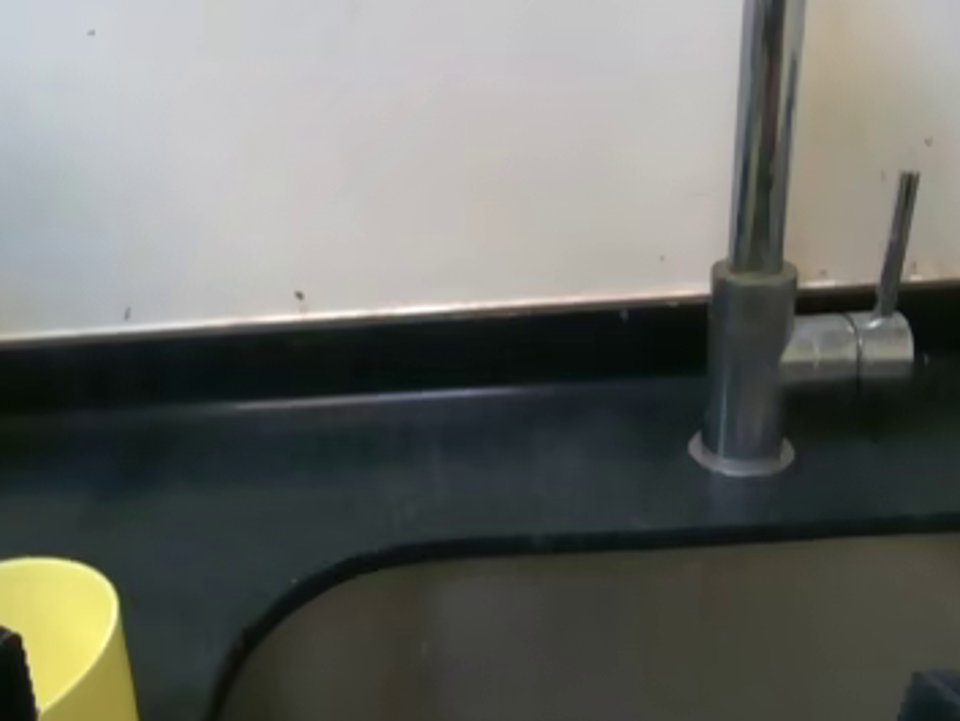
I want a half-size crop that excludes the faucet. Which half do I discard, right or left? right
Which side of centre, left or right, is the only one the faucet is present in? right
